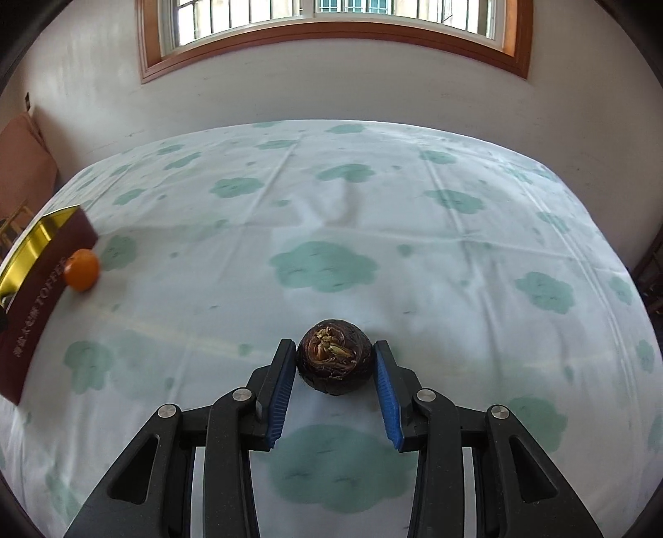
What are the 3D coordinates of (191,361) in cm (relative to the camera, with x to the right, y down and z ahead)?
(-8.0, 4.6, 12.4)

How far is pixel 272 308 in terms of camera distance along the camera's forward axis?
5.86 inches

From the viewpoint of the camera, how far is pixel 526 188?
27.8cm

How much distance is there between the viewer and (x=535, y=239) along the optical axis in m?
0.199

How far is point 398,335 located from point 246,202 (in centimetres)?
18.1

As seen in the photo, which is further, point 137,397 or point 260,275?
point 260,275

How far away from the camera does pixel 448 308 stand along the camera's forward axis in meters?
0.148

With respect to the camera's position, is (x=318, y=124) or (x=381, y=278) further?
(x=318, y=124)

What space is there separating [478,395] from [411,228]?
0.138 m

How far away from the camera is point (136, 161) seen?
0.366 m

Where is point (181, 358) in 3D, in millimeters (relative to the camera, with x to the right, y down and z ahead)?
(-88, 45, 125)

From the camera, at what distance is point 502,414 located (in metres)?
0.061

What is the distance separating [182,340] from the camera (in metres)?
0.132

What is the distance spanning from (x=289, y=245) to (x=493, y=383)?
0.164m

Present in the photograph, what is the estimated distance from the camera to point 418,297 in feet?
0.505

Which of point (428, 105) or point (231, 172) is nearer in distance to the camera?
point (231, 172)

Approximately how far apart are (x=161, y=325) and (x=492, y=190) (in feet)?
1.182
